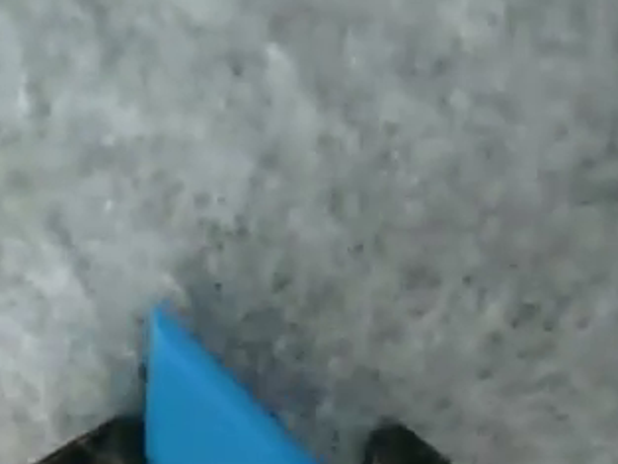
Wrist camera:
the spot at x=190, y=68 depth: 10.3 cm
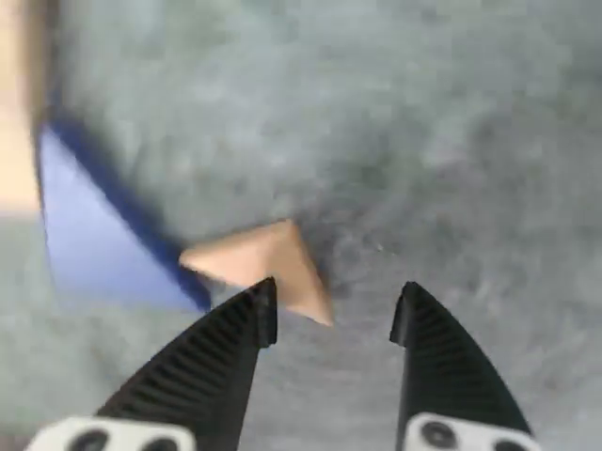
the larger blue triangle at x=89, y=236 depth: 11.5 cm
